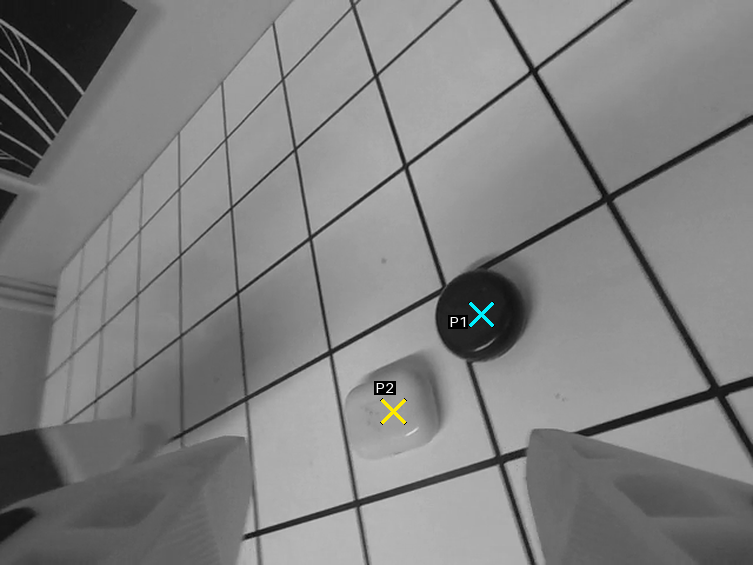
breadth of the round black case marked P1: 1.9 inches
